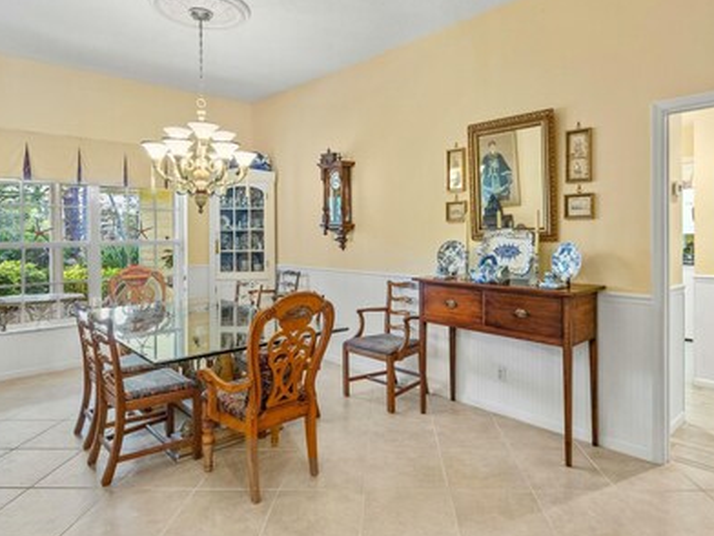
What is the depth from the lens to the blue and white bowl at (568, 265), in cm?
296.3
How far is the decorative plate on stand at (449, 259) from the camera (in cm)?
363.5
